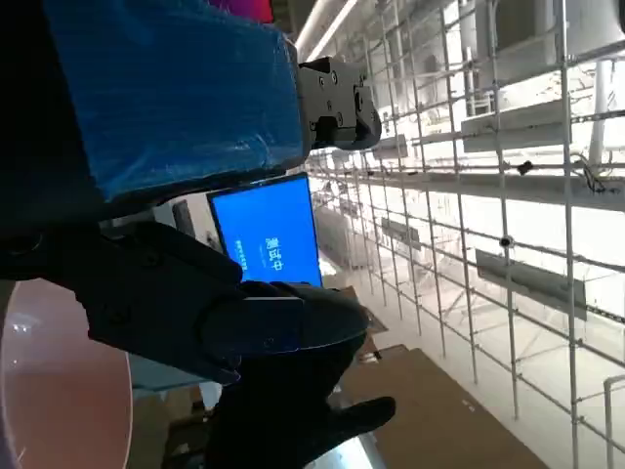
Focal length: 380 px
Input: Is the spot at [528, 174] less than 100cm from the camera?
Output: No.
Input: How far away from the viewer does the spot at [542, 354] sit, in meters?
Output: Estimated at 2.815m.
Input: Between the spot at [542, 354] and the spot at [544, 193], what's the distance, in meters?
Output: Straight line: 1.230m.
